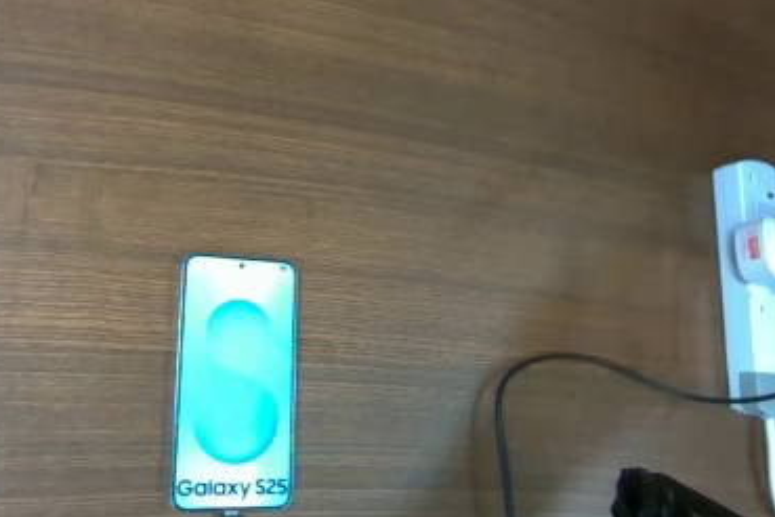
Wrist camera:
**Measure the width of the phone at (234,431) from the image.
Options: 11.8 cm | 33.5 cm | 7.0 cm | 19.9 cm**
7.0 cm

